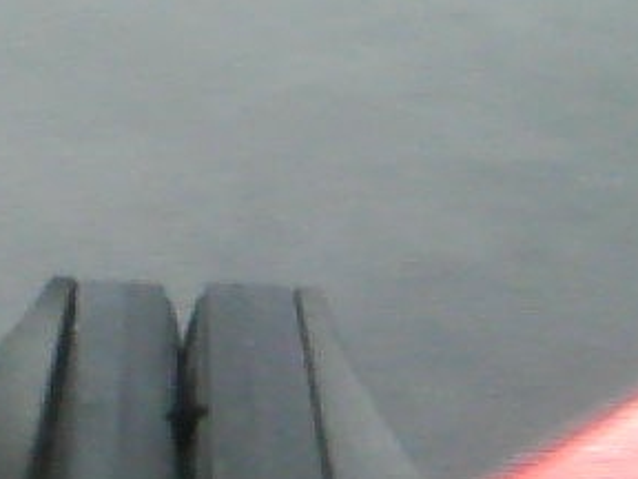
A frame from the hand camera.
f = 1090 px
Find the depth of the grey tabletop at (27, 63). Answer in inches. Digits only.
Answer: 23
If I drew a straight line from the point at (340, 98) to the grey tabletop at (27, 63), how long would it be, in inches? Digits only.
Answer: 7
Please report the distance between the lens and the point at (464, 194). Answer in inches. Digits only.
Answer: 19
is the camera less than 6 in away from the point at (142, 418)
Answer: yes
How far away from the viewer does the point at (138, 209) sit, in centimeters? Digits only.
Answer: 45
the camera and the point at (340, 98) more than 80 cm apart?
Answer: no
